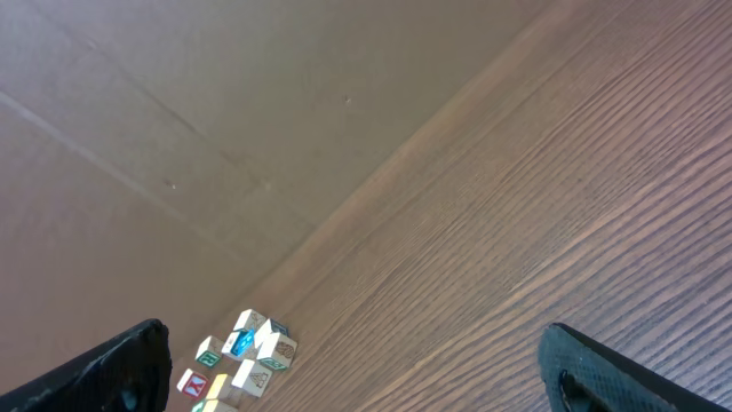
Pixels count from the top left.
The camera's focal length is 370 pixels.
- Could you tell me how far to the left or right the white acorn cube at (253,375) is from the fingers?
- From here, 12.8 centimeters to the left.
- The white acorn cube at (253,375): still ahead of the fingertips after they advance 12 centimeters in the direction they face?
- yep
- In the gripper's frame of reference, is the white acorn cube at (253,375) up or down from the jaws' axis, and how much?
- You'd move 28.8 centimeters down.
